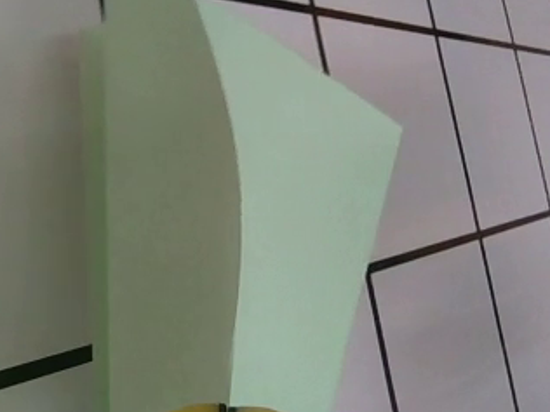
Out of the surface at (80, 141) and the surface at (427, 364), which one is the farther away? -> the surface at (427, 364)
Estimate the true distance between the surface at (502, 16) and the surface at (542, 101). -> 6 cm
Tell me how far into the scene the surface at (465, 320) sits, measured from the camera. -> 31 cm
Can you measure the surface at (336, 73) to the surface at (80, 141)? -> 12 cm
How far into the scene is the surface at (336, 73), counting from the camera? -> 27 cm
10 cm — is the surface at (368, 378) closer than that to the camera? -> nope
